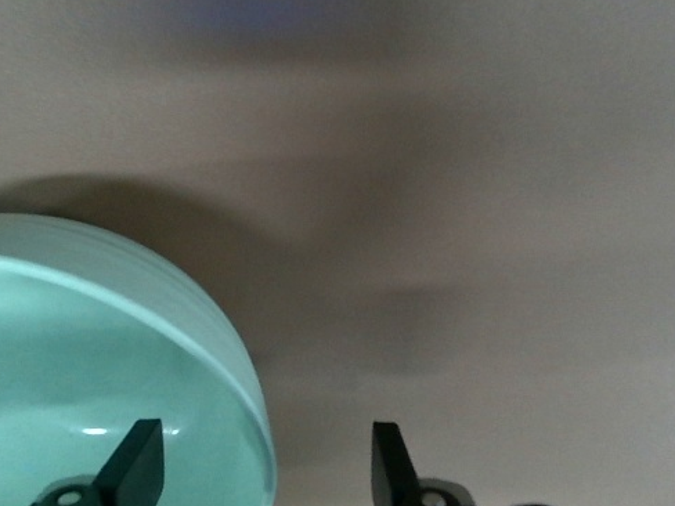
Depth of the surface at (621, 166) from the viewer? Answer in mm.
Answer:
158 millimetres
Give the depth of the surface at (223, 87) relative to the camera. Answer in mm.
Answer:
138 millimetres
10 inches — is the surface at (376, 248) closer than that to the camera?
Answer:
Yes
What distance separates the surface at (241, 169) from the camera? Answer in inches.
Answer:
5.9 inches
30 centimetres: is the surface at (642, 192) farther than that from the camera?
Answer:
No
